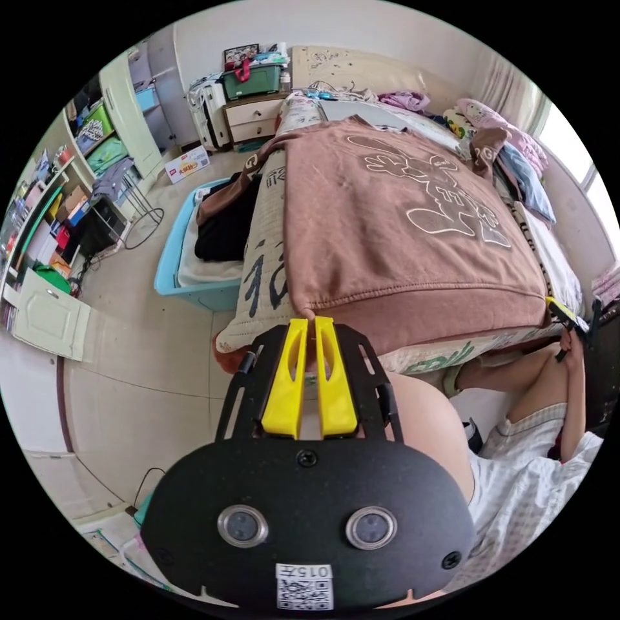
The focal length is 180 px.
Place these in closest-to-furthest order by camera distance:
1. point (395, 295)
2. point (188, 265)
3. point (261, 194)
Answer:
point (395, 295) < point (261, 194) < point (188, 265)

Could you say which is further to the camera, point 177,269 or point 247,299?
point 177,269

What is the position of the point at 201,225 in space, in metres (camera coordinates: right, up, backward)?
(-0.418, 0.341, -0.558)

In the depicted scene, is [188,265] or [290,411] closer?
[290,411]

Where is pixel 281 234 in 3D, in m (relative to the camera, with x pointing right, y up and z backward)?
(-0.041, 0.109, -0.228)

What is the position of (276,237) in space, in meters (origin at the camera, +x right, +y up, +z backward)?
(-0.049, 0.107, -0.231)

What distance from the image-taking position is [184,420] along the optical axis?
1.965ft

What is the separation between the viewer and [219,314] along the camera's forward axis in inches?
29.88

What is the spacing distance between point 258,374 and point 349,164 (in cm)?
41.4

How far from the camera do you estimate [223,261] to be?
1.805ft

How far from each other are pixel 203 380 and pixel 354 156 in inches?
36.14

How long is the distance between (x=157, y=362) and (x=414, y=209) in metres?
1.104

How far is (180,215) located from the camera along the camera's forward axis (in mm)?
576

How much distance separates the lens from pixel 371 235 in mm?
212

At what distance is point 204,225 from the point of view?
1.785ft

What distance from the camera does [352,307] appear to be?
0.177 m

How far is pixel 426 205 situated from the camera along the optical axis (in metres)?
0.250

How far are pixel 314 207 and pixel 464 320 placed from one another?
26.1 centimetres

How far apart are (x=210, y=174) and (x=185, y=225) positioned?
107.7 cm

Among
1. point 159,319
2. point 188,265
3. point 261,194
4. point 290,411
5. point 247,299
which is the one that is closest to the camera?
point 290,411

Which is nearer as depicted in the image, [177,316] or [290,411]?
[290,411]

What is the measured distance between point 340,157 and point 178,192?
1614mm

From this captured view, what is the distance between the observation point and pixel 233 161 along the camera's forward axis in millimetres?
1223
